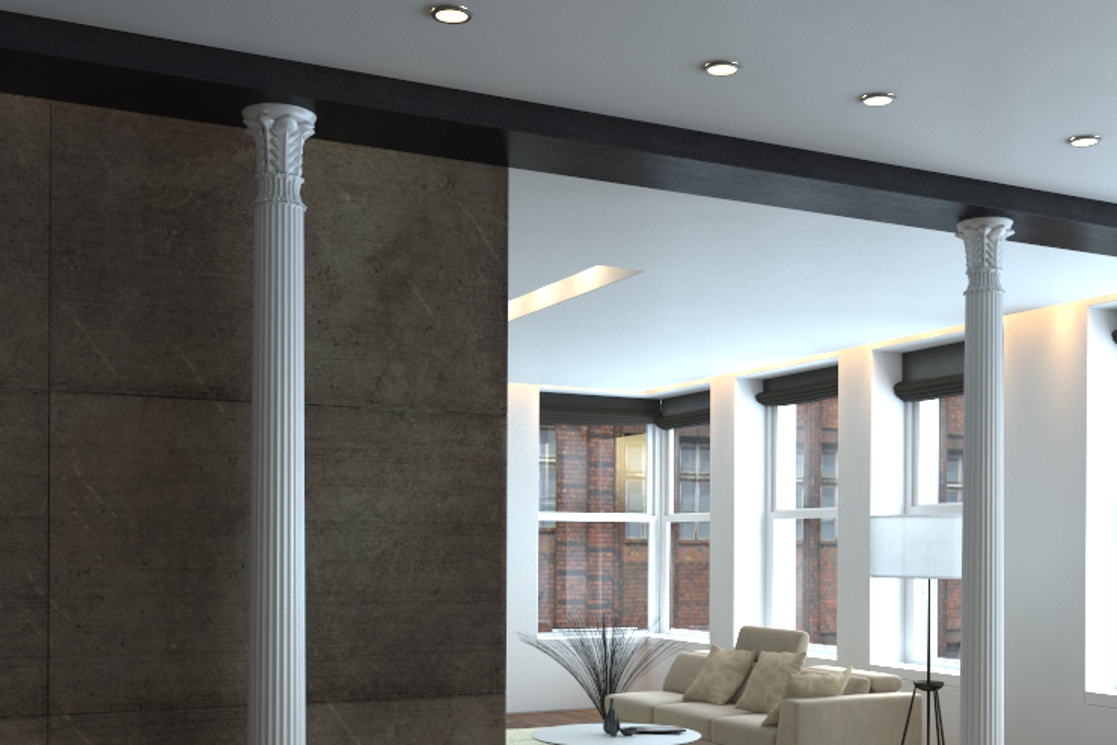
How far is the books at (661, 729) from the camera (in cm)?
815.8
